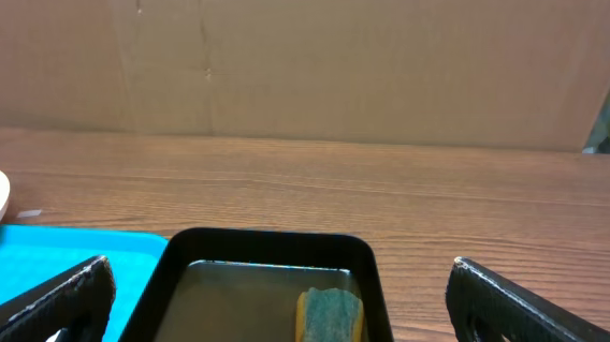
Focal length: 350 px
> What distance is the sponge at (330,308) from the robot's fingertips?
I estimate 20.0 cm.
